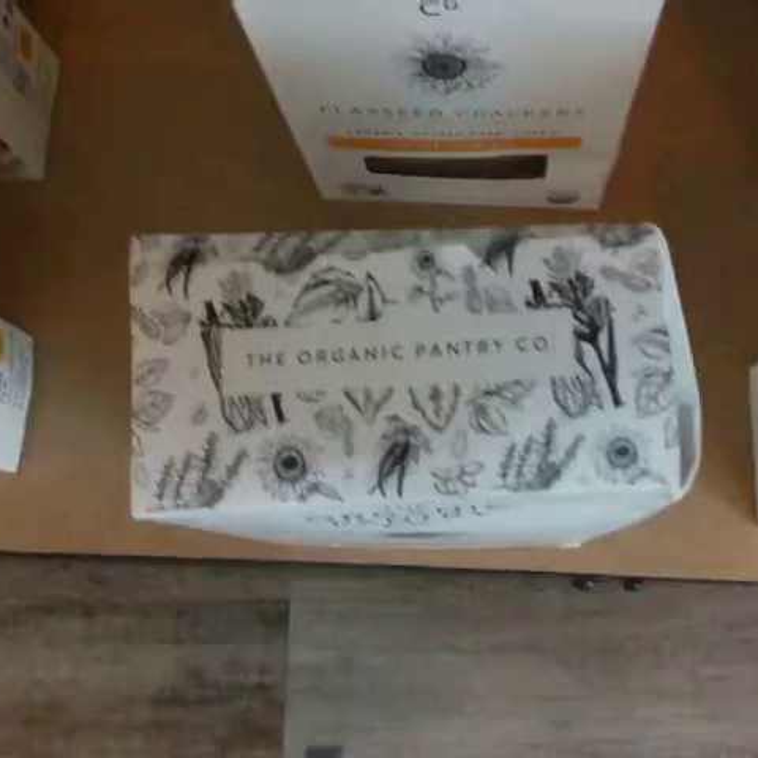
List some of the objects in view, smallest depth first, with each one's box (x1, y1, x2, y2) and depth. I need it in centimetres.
- white food box: [131, 224, 700, 546], 20.2 cm
- white food box: [234, 0, 663, 208], 31.6 cm

